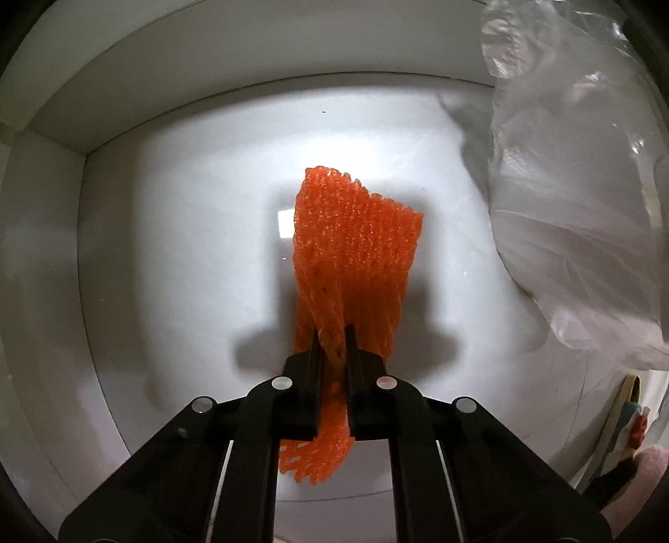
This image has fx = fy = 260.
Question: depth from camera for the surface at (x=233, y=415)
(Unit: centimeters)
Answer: 6.4 cm

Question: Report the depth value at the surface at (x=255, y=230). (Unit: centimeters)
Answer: 11.5 cm

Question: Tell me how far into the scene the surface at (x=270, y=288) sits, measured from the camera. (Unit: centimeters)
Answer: 11.6 cm

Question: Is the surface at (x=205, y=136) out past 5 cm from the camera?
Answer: yes

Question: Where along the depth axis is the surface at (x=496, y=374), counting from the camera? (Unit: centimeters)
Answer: 12.1 cm

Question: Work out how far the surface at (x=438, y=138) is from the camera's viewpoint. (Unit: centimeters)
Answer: 11.9 cm

